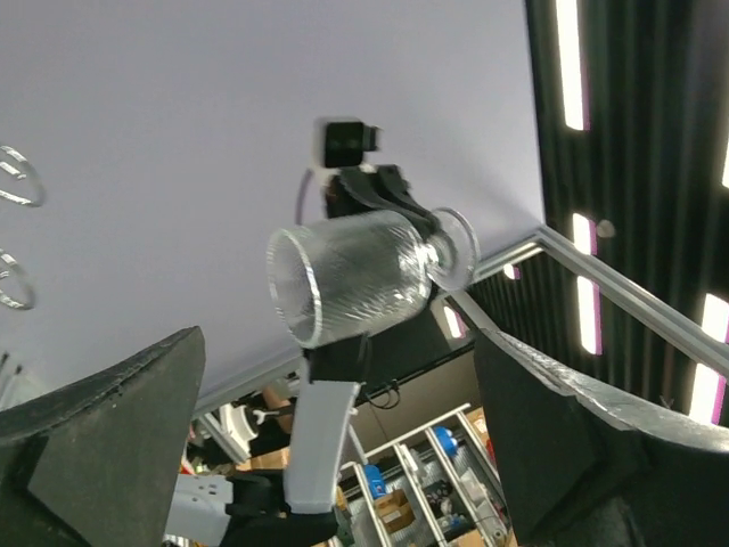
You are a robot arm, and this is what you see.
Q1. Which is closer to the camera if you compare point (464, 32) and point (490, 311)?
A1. point (464, 32)

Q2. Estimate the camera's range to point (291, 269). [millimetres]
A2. 273

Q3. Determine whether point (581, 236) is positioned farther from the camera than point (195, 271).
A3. Yes.

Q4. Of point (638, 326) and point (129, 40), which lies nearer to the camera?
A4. point (129, 40)

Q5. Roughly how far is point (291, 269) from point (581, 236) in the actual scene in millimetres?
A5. 2988

